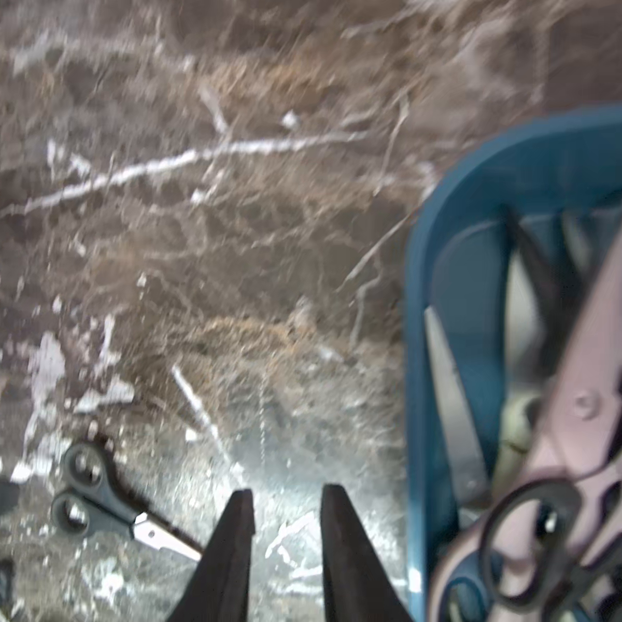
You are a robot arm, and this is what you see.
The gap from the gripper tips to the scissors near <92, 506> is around twenty centimetres.
